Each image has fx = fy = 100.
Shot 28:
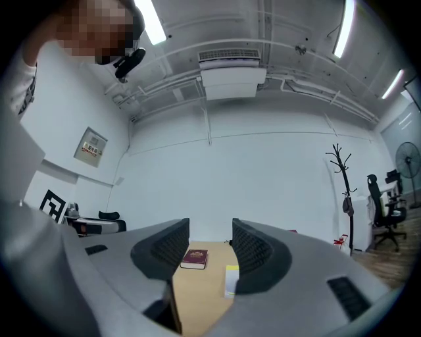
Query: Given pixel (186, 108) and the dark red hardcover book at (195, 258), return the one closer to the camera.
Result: Looking at pixel (186, 108) and the dark red hardcover book at (195, 258), the camera sits closer to the dark red hardcover book at (195, 258).
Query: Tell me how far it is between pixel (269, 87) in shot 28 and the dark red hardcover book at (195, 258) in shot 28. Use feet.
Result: From pixel (269, 87) in shot 28 to the dark red hardcover book at (195, 258) in shot 28 it is 9.3 ft.
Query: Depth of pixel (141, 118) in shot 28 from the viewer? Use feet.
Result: From the lens, pixel (141, 118) in shot 28 is about 6.0 ft away.
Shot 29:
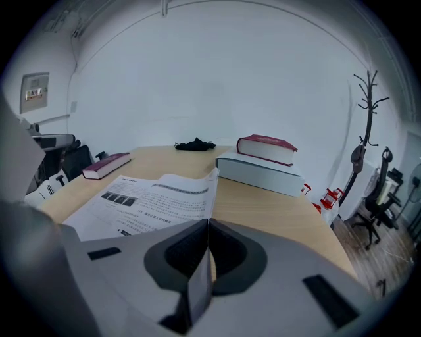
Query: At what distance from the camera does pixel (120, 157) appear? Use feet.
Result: Looking through the camera, pixel (120, 157) is about 1.3 ft away.
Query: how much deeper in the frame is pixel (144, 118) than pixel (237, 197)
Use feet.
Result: Pixel (144, 118) sits deeper in the scene than pixel (237, 197), by 1.5 ft.
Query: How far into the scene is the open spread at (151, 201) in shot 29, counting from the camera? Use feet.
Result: Measured from the camera, the open spread at (151, 201) in shot 29 is 0.6 ft away.
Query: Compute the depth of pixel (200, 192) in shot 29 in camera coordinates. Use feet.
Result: The camera sees pixel (200, 192) in shot 29 at a depth of 0.7 ft.
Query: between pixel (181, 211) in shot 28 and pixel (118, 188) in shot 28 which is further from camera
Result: Depth comparison of pixel (181, 211) in shot 28 and pixel (118, 188) in shot 28: the farther is pixel (118, 188) in shot 28.
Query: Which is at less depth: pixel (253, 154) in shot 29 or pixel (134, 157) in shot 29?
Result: Looking at pixel (253, 154) in shot 29 and pixel (134, 157) in shot 29, the camera sits closer to pixel (253, 154) in shot 29.
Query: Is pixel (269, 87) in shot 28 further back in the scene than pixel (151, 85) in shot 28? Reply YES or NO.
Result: YES.
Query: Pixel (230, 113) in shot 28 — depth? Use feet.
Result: The photo places pixel (230, 113) in shot 28 at a depth of 5.1 ft.
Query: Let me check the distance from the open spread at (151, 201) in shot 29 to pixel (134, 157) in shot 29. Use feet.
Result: Straight-line distance, the open spread at (151, 201) in shot 29 to pixel (134, 157) in shot 29: 1.5 ft.
